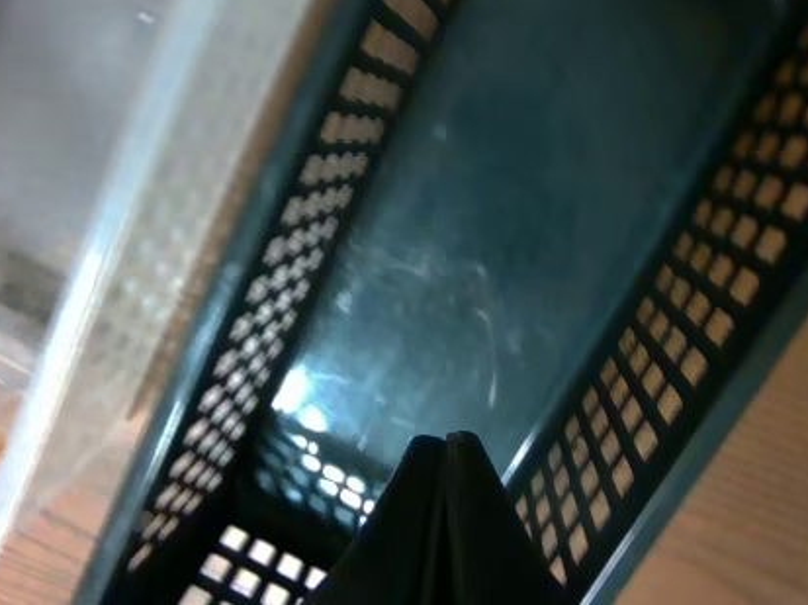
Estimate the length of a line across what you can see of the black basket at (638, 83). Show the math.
True size ≈ 12.7 cm
Edges: (286, 124), (783, 345)
Apparent size = sqrt((783 - 286)^2 + (345 - 124)^2) = 544 px
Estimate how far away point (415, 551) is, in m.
0.066
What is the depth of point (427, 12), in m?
0.196
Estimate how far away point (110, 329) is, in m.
0.256
